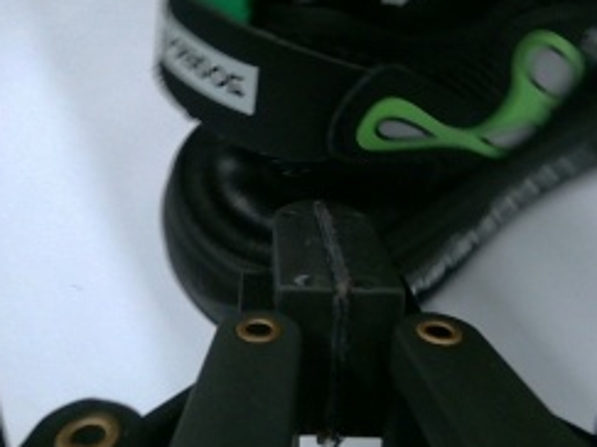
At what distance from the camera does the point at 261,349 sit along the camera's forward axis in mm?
65

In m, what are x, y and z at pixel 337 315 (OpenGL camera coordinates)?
(0.005, -0.013, -0.075)

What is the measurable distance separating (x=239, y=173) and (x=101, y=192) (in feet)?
0.222

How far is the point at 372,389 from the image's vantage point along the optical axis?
0.255 feet

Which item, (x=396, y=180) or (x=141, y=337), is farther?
(x=141, y=337)

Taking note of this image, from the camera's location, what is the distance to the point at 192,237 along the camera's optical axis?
120mm

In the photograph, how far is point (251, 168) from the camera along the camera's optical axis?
0.122 meters

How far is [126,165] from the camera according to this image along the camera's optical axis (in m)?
0.173

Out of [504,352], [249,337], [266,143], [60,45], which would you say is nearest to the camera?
[249,337]

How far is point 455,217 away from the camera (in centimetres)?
13.0

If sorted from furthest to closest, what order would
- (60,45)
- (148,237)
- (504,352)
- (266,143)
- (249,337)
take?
(60,45)
(148,237)
(504,352)
(266,143)
(249,337)

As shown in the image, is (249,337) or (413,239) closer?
(249,337)

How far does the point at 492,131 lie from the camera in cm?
12.5

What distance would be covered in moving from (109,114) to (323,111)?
0.110 metres

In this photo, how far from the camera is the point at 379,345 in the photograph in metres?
0.076

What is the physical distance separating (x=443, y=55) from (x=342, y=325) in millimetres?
64

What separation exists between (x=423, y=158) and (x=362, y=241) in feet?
0.141

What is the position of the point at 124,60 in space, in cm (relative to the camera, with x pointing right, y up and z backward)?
(-6.7, 6.3, -19.8)

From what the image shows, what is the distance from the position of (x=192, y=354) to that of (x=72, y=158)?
0.281 feet

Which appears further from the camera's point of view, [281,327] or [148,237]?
[148,237]

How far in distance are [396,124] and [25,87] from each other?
6.19 inches

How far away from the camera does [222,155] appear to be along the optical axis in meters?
0.126

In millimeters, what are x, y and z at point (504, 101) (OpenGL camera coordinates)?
(46, 27, -122)
